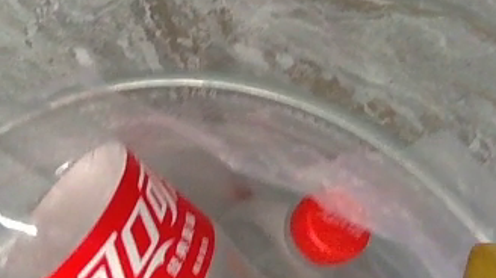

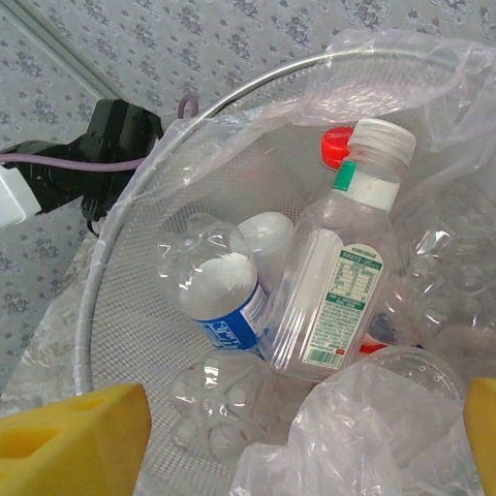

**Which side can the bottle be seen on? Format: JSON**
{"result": "right"}

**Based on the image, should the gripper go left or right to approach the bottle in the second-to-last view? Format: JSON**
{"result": "left"}

